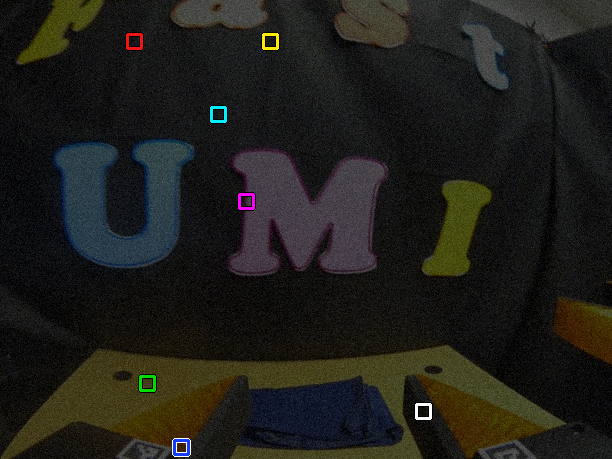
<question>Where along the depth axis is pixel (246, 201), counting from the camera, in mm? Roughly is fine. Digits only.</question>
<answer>586</answer>
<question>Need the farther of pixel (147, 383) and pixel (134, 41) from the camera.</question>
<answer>pixel (147, 383)</answer>
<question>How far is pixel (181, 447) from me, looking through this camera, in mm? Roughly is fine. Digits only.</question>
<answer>73</answer>
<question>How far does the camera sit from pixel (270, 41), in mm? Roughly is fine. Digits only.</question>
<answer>538</answer>
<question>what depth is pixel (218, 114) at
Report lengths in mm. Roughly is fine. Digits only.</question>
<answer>547</answer>
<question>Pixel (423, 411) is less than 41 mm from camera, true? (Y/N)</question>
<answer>N</answer>
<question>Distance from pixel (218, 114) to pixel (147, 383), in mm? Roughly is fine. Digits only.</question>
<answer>713</answer>
